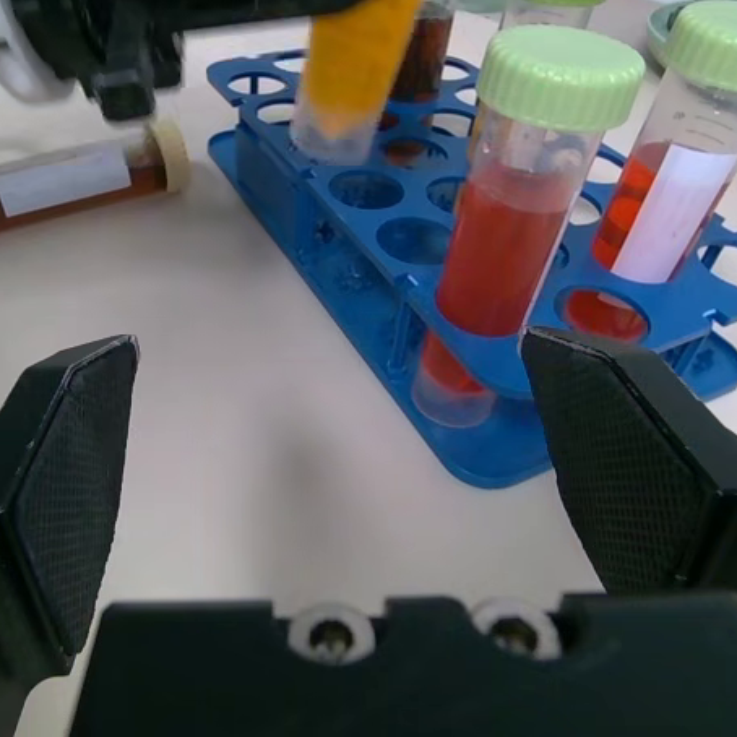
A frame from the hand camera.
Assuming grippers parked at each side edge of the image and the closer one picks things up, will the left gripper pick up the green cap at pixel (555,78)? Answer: No
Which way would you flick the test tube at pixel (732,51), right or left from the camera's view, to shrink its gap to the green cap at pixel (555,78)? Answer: Left
